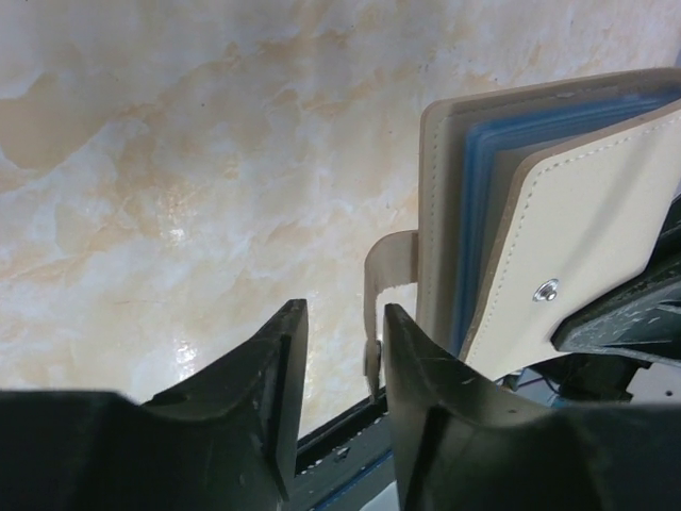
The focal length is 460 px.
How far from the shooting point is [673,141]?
4.42 inches

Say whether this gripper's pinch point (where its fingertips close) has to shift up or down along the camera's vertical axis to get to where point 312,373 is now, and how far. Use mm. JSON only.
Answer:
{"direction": "down", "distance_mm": 64}

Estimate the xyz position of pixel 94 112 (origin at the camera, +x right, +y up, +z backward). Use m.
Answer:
(-0.089, 0.052, -0.165)

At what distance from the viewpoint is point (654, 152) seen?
4.40 inches

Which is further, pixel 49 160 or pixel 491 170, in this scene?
pixel 49 160

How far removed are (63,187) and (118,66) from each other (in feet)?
0.160

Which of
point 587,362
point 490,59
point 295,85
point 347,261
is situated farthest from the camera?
point 587,362

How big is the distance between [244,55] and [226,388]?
6.31 inches

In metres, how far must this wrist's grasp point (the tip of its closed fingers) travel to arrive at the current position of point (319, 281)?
0.142

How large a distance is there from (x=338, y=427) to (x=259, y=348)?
0.309 meters

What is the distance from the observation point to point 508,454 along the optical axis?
4.1 cm

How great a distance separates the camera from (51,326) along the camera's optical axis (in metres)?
0.185

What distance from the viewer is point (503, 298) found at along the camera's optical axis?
0.124 metres

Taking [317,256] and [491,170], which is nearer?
[491,170]

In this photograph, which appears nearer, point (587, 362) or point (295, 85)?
point (295, 85)

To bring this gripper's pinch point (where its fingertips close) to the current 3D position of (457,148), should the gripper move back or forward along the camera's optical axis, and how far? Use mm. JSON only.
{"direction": "back", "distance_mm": 37}

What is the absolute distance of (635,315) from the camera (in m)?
0.158

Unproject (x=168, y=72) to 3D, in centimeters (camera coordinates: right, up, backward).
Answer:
(-6.7, 7.1, -17.8)

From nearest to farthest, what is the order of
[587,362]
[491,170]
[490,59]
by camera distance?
[491,170]
[490,59]
[587,362]

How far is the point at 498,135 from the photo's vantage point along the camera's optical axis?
0.358 feet

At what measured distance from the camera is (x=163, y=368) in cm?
23.3

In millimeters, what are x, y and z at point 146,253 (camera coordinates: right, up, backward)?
(-85, 1, -201)

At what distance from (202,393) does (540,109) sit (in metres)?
0.101

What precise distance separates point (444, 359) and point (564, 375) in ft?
1.825

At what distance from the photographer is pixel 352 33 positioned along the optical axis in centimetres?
23.1

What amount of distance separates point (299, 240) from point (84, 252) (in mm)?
113

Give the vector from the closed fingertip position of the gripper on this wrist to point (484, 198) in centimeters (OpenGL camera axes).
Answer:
(3.6, 3.3, 3.5)
